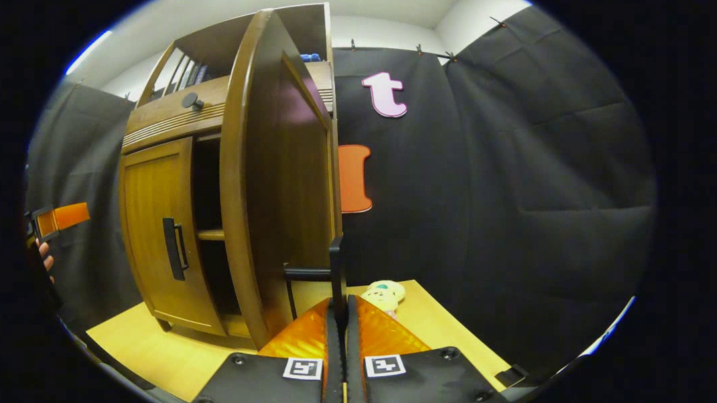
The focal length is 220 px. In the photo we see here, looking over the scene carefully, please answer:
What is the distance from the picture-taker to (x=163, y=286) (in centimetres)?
19.2

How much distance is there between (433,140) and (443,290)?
0.51 metres

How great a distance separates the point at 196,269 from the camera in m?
0.20

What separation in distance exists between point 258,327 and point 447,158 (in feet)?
2.02

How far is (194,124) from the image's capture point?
18.5 cm

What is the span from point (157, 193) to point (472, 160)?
0.73 metres

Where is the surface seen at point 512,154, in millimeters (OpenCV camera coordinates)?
(418, -142, 453)

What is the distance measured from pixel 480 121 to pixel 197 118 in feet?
2.24

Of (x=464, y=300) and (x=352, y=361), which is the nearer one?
(x=352, y=361)

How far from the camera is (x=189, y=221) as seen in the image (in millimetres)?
199

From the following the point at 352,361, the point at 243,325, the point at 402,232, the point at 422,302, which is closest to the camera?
the point at 352,361

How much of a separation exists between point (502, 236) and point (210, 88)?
707mm

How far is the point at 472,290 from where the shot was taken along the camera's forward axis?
1.775 ft

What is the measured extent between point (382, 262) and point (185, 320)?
0.47 meters

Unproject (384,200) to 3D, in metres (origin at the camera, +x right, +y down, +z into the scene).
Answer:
(0.068, -0.003, 0.539)

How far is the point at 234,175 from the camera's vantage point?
0.08 meters

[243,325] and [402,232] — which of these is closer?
[243,325]

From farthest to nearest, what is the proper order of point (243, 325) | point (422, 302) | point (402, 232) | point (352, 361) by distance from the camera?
1. point (402, 232)
2. point (422, 302)
3. point (243, 325)
4. point (352, 361)

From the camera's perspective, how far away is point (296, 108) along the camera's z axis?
0.444ft

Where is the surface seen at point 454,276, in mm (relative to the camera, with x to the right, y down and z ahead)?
(299, 255, 570)

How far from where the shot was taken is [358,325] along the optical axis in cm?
9.1

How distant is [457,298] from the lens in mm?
569

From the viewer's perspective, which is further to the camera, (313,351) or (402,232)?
(402,232)
